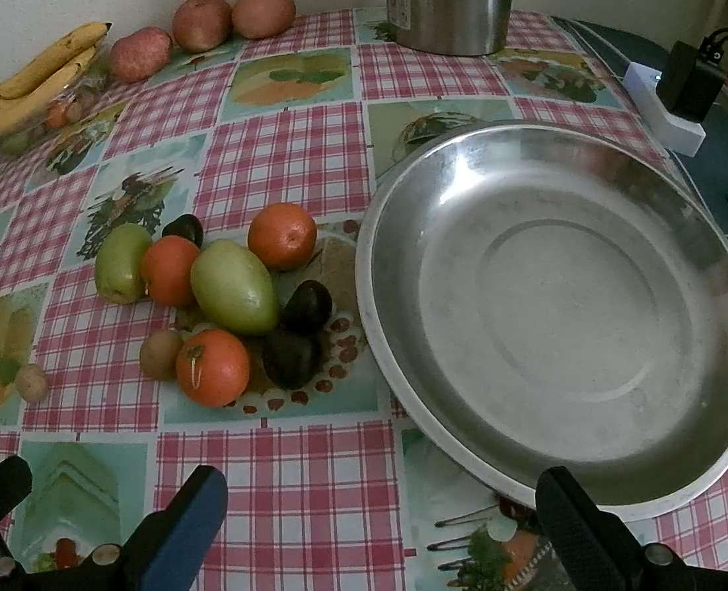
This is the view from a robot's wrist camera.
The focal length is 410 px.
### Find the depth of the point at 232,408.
18.8 cm

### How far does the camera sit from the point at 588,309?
19.9 cm

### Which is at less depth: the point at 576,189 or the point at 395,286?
the point at 395,286

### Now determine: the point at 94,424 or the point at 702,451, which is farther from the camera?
the point at 94,424

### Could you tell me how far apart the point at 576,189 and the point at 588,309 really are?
9.0 cm

